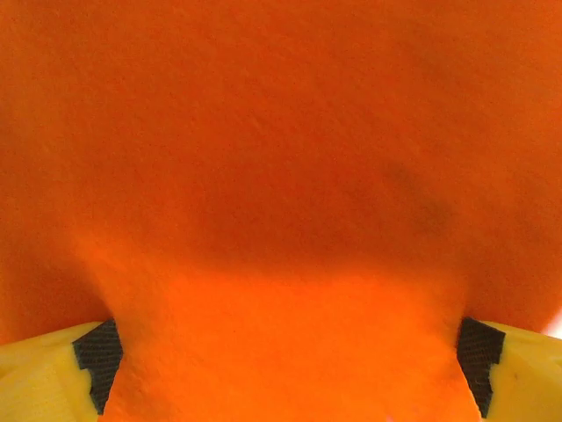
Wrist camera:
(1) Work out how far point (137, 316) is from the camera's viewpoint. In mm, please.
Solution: 90
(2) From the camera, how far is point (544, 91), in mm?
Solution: 79
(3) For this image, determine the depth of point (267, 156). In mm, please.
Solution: 81
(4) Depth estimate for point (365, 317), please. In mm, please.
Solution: 92
